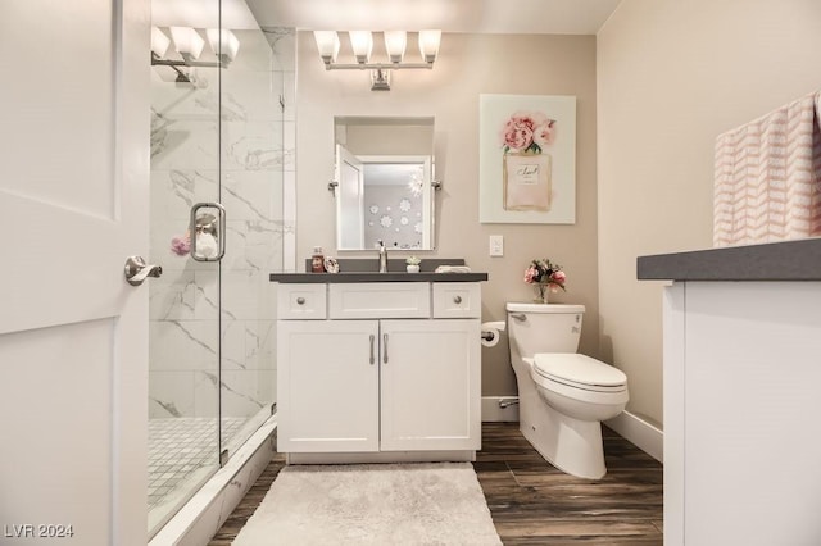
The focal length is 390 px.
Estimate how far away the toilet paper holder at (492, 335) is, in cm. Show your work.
Endpoints: (492, 321), (492, 347)
True size: about 13.8 cm
Size in the image = 347 - 321 = 26 px
Distance = focal length * true size / size in the image = 390 * 13.8 / 26 = 207.0 cm
